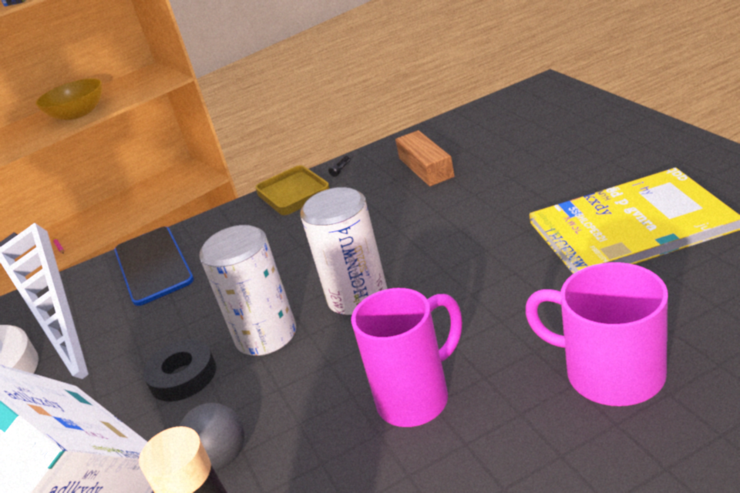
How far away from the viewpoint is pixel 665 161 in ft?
3.010

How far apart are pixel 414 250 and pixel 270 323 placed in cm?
20.4

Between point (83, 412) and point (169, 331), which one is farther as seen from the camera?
point (169, 331)

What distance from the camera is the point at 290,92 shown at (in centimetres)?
373.0

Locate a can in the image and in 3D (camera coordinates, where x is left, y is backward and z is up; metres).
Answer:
[248,290], at (0.115, -0.725, -0.041)

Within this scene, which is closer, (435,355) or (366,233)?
(435,355)

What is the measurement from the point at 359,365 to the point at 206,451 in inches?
6.75

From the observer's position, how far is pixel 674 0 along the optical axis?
12.058ft

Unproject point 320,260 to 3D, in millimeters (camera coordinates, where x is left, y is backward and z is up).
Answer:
(50, -764, -14)

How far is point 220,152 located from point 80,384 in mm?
1097

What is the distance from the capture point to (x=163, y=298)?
2.949ft

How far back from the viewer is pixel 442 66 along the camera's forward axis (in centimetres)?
359.4

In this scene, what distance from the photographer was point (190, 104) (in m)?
1.828

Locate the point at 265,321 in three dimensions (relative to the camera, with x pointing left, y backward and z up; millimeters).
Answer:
(103, -749, -74)

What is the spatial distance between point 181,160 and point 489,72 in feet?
6.013

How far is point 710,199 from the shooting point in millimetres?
813

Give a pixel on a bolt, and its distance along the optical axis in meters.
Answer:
(338, 166), 1.060 meters

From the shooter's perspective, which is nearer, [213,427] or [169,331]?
[213,427]

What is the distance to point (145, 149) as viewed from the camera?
1.940 m
